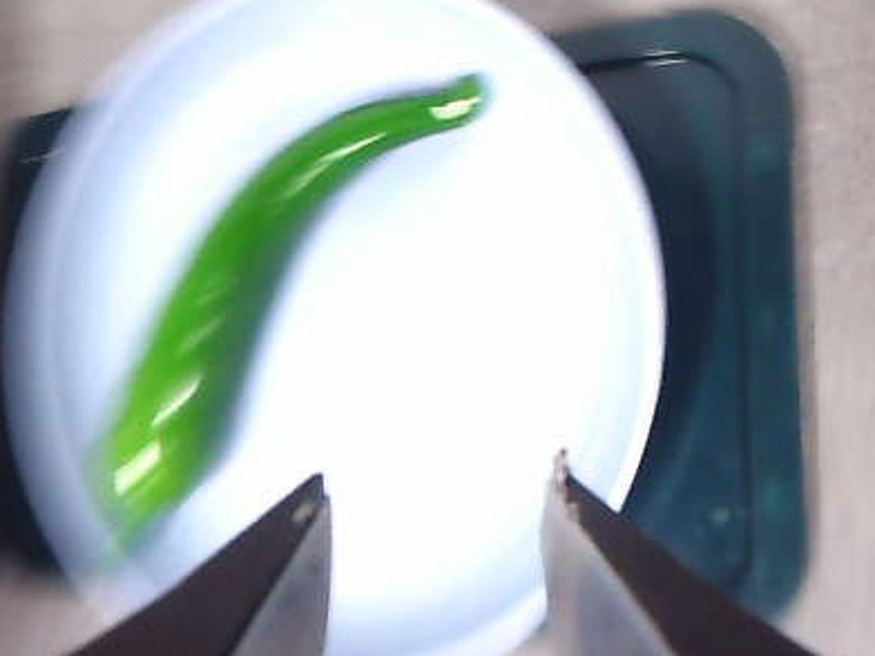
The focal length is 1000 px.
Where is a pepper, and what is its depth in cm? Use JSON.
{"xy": [255, 275], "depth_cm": 28.7}
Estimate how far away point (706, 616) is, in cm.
9.3
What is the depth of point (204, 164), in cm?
30.5
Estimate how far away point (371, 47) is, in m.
0.277
